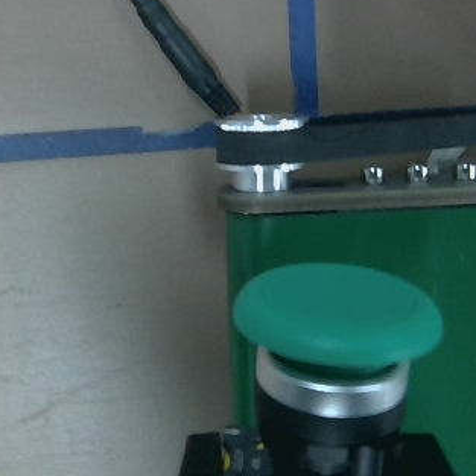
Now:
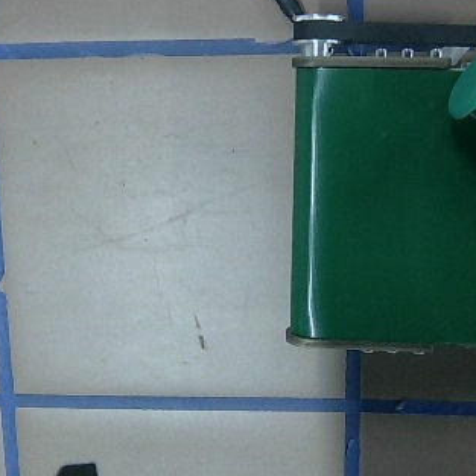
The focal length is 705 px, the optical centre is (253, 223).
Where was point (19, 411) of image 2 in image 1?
out of view
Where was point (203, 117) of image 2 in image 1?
[63, 258]
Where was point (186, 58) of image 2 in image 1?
[25, 164]
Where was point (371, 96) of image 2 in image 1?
[364, 259]
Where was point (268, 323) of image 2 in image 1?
out of view
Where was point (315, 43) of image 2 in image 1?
[259, 171]
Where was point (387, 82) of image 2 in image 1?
[390, 235]
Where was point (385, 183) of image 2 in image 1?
hidden
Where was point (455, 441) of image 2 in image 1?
out of view
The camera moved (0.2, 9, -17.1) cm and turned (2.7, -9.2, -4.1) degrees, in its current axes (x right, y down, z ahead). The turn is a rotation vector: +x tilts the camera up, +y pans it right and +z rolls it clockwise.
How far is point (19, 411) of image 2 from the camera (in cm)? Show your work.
In image 1: out of view, so can't triangulate
Estimated depth ≈ 49.5 cm
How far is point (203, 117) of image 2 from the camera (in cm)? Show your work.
In image 1: (63, 258)
Lens distortion: small
Corrected for the turn = (63, 258) rotated by (-2.7, 9.2, 4.1) degrees = (177, 281)
Parallax in y = 281 - 117 = 164 px
Pixels from centre = 281 - 223 = 58 px
Depth = (focal length × move down - pixels from centre × move ahead) / parallax = (705 × 9 - 58 × (-17.1)) / 164 = (6345 - (-991.8)) / 164 = 7336.8 / 164 = 44.7 cm
